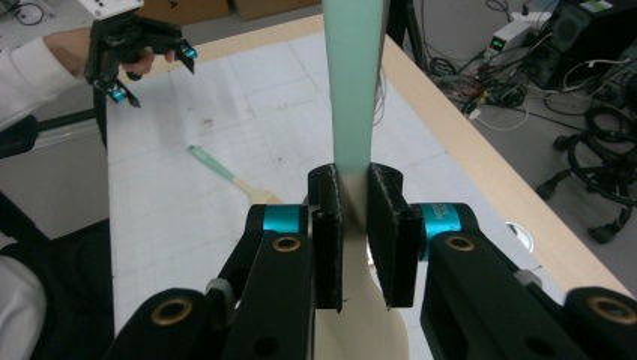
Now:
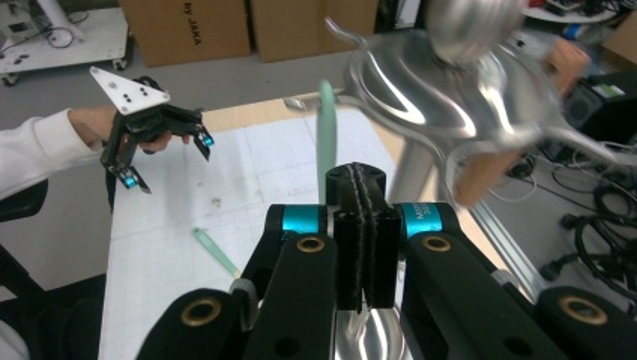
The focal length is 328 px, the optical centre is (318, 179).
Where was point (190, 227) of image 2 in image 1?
[184, 146]
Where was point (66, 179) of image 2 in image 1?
[60, 153]
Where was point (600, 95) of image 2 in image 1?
[588, 10]
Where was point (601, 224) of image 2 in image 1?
[593, 140]
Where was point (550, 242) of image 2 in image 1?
[544, 164]
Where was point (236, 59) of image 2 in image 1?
[215, 20]
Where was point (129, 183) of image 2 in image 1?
[117, 96]
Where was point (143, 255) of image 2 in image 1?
[142, 174]
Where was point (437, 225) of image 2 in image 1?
on the gripper
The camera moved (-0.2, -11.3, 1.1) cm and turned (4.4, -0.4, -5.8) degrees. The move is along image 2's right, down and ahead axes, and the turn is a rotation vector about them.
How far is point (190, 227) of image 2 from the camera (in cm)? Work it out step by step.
Same point in image 1: (184, 146)
Lens distortion: small
Corrected for the turn = (184, 146) rotated by (-4.4, 0.4, 5.8) degrees = (190, 158)
Disparity in y = 158 - 227 = -69 px
Pixels from centre = 158 - 179 = -21 px
Depth = (focal length * move down - pixels from centre * move ahead) / disparity = (328 * (-11.3) - (-21) * 1.1) / (-69) = (-3706.4 - (-23.1)) / (-69) = -3683.3 / (-69) = 53.4 cm
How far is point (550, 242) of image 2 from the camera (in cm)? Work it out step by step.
Same point in image 1: (544, 164)
Lens distortion: small
Corrected for the turn = (544, 164) rotated by (-4.4, 0.4, 5.8) degrees = (547, 212)
Disparity in y = 212 - 242 = -30 px
Pixels from centre = 212 - 179 = 33 px
Depth = (focal length * move down - pixels from centre * move ahead) / disparity = (328 * (-11.3) - 33 * 1.1) / (-30) = (-3706.4 - 36.3) / (-30) = -3742.7 / (-30) = 124.8 cm
